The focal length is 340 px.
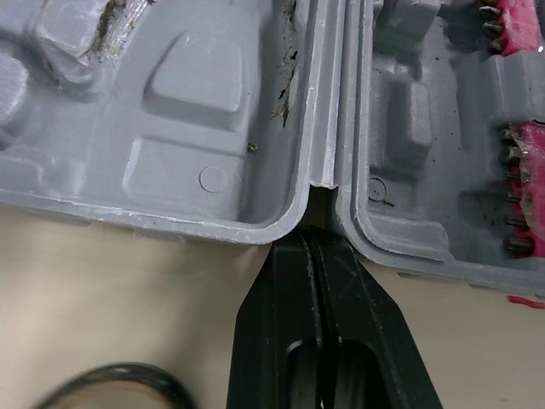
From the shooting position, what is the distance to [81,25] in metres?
0.090

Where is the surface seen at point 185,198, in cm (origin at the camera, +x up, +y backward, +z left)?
(0.2, -9.5, 2.7)

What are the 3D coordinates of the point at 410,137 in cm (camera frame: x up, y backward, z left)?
(2.2, -10.9, -4.3)

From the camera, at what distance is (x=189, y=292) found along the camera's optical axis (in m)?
0.094

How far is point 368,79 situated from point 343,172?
0.099 feet

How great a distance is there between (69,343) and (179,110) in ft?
0.233

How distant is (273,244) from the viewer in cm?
8.1

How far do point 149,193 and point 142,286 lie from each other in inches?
1.01

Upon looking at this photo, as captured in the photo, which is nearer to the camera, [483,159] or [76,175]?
[76,175]

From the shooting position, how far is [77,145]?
9.2 cm

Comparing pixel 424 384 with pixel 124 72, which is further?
pixel 124 72

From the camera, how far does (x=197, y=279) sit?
0.309ft

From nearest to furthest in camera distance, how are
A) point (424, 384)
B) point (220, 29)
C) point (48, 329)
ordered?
point (424, 384) < point (48, 329) < point (220, 29)

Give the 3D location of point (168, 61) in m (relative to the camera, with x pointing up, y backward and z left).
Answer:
(0.044, -0.101, 0.034)

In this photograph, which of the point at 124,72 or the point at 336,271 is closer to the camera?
the point at 336,271

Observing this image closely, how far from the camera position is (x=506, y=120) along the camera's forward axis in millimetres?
113

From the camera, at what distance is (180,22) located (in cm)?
11.1

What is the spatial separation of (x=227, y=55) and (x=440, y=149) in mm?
80

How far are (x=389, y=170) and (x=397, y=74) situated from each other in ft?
0.132

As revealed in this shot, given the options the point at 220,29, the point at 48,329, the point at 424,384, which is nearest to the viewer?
the point at 424,384

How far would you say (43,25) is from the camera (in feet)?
0.285

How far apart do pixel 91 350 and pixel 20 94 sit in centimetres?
7.2

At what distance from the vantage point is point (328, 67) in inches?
3.72
